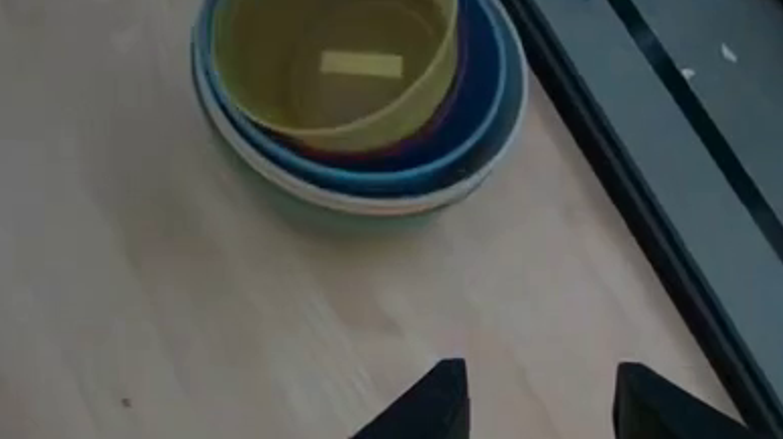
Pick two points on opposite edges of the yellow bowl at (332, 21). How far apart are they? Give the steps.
Real size ~ 12.6 cm
Edge pixels: (215, 32), (454, 32)
Size in pixels = 454 - 215 = 239 px
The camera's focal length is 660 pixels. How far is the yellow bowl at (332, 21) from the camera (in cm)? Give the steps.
Depth = focal length * real size / size in pixels = 660 * 12.6 / 239 = 34.8 cm
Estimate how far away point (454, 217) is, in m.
0.42
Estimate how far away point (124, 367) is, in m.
0.33
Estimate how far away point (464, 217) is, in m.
0.42
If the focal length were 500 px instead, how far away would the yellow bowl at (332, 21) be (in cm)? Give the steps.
Depth = focal length * real size / size in pixels = 500 * 12.6 / 239 = 26.4 cm
